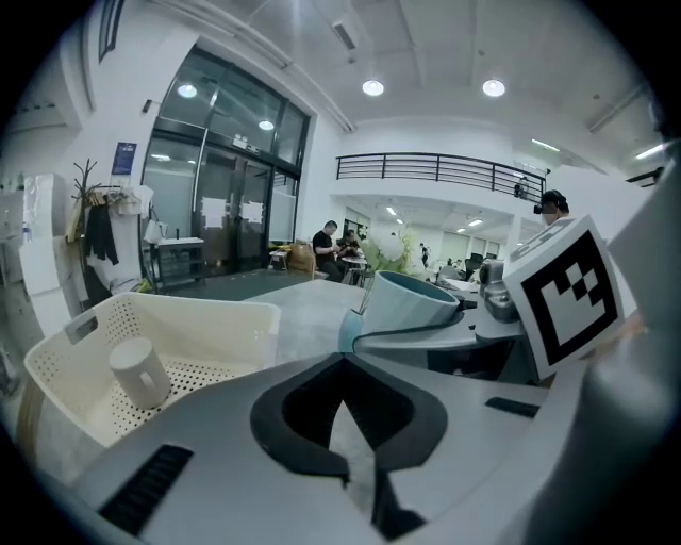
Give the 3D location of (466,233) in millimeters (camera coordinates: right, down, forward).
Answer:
(4965, -1649, 5309)

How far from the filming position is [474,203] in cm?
312.9

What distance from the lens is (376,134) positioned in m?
3.870

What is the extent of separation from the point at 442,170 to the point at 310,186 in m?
3.517

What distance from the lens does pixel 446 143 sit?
310.7cm

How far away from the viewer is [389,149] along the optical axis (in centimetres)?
380.1

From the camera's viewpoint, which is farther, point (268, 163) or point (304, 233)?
point (304, 233)

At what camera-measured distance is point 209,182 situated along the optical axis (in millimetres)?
2143

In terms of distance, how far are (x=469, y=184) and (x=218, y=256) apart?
592.4 cm

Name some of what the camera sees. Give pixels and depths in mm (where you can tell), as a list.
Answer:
- white cup (139,373)
- basket (212,318): 233 mm
- blue cup (410,300)

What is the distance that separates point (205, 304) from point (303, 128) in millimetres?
5341

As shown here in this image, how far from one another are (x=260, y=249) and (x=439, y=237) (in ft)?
20.059

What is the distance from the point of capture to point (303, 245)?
12.930ft

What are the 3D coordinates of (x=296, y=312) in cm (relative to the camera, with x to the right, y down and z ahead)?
(-15.1, 12.7, 53.1)

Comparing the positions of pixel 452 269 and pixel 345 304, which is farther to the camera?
pixel 452 269

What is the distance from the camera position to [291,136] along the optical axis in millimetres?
3344

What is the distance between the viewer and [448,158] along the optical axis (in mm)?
3196

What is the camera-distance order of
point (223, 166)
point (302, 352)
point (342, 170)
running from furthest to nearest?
point (342, 170) > point (223, 166) > point (302, 352)
